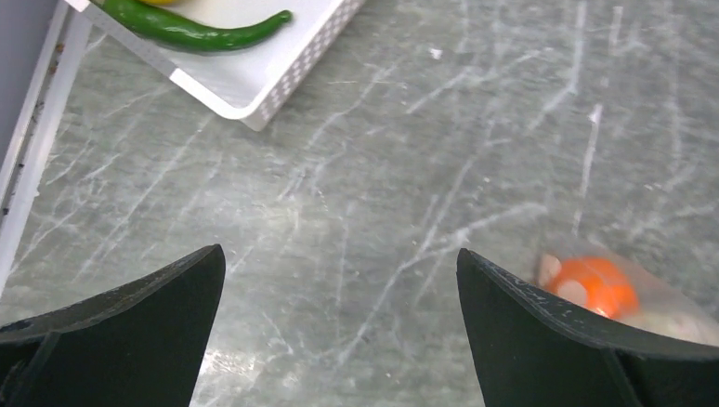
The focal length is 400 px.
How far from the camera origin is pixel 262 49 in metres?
0.39

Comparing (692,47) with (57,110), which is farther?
(692,47)

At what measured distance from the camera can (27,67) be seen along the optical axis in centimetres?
38.4

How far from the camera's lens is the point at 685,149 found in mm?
419

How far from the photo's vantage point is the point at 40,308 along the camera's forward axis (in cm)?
34.9

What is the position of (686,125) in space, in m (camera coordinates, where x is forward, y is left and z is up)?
(0.421, -0.344, 0.082)

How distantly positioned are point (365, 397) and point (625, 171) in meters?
0.34

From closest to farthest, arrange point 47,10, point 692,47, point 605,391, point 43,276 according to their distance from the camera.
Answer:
point 605,391
point 43,276
point 47,10
point 692,47

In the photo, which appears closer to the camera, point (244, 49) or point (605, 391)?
point (605, 391)

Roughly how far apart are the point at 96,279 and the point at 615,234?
50.0 centimetres

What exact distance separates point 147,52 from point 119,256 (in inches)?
7.20

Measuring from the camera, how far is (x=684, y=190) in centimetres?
41.5

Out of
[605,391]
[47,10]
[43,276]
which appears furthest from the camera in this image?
[47,10]

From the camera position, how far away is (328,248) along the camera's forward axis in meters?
0.38

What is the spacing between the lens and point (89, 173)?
0.36 m

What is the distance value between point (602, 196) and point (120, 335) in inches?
17.32

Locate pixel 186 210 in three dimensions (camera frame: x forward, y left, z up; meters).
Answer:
(0.368, 0.160, -0.006)

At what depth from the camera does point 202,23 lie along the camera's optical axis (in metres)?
0.38

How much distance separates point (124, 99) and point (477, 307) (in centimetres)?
37.9

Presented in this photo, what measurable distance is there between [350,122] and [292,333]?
0.21 m

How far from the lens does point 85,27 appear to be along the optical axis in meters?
0.38

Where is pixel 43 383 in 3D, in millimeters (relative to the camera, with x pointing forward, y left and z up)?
(62, 50, -29)

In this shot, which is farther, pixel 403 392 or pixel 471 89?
pixel 471 89
